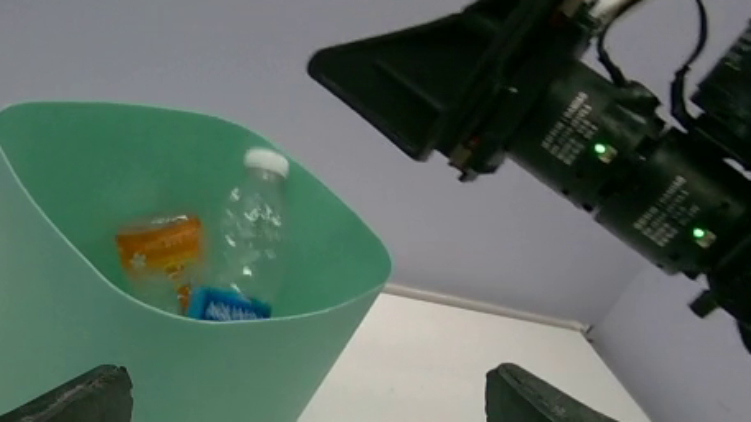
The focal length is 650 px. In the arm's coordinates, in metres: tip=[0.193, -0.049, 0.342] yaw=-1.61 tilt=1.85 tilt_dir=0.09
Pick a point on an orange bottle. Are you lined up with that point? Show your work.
Orange bottle: at (160, 247)
Where the gripper would land if lowered vertically: below the picture
Gap right in the picture ≈ -0.059 m
Gap up in the picture ≈ 0.277 m
Picture right, in the arm's axes = (cos(yaw), sin(yaw)) = (cos(-1.61), sin(-1.61)) = (-0.039, -0.999)
Picture up, in the arm's axes = (-sin(yaw), cos(yaw)) = (0.999, -0.039)
Move = gap right · picture right + gap up · picture up = -0.059 · (-0.039, -0.999) + 0.277 · (0.999, -0.039) = (0.279, 0.048) m
Goal = tip + move = (0.193, -0.049) + (0.279, 0.048) = (0.472, -0.001) m
Length of the move = √(0.279² + 0.048²) = 0.283 m
Lined up (within 0.02 m)? 0.283 ≥ 0.02, so no
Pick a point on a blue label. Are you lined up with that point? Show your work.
Blue label: at (227, 306)
Where the gripper would land if lowered vertically: below the picture
Gap right in the picture ≈ -0.004 m
Gap up in the picture ≈ 0.243 m
Picture right, in the arm's axes = (cos(yaw), sin(yaw)) = (cos(-1.61), sin(-1.61)) = (-0.039, -0.999)
Picture up, in the arm's axes = (-sin(yaw), cos(yaw)) = (0.999, -0.039)
Move = gap right · picture right + gap up · picture up = -0.004 · (-0.039, -0.999) + 0.243 · (0.999, -0.039) = (0.243, -0.005) m
Goal = tip + move = (0.193, -0.049) + (0.243, -0.005) = (0.436, -0.054) m
Length of the move = √(0.243² + (-0.005)²) = 0.243 m
Lined up (within 0.02 m)? 0.243 ≥ 0.02, so no
